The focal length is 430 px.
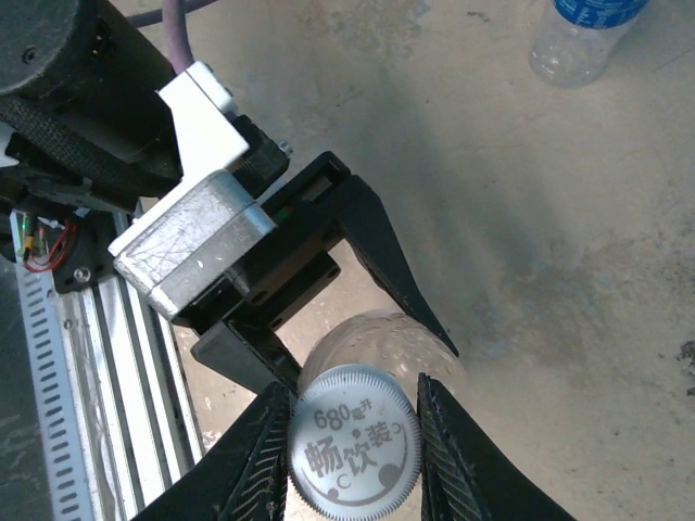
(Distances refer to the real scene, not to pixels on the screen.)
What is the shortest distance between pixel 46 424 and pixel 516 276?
446mm

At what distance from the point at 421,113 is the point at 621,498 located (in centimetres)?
33.6

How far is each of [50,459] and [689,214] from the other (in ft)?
1.913

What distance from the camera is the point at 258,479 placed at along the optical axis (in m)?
0.068

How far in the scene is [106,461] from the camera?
0.377m

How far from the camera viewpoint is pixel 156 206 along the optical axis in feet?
0.395

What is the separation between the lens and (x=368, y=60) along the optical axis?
40.4 centimetres

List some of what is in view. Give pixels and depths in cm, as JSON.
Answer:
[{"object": "white cap", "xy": [354, 447], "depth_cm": 8.9}]

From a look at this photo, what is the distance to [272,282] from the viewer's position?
187 millimetres

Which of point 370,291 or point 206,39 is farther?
point 206,39

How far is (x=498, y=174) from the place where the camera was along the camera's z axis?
358mm

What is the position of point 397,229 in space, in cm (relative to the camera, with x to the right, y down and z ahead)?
(4.3, -2.4, 36.6)

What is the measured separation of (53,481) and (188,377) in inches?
6.26

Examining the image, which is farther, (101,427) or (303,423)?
(101,427)

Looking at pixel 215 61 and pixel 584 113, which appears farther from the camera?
pixel 215 61

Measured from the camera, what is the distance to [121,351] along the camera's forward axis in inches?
15.64

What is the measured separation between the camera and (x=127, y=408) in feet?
1.261

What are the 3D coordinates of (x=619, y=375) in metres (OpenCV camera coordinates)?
(0.201, 0.086, 0.311)
